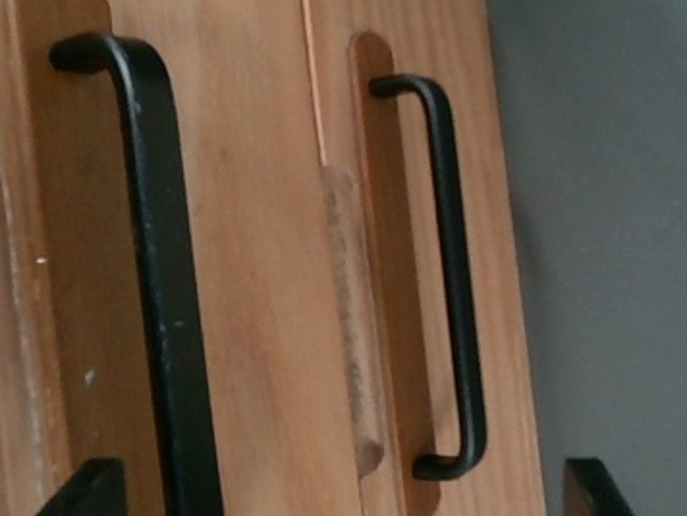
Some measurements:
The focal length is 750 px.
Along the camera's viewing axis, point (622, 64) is 372 mm out.
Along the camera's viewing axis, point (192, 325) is 189 mm out.
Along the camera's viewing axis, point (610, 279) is 390 mm out.
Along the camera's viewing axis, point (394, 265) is 316 mm out.
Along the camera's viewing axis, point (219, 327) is 237 mm out.
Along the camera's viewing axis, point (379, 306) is 307 mm out.
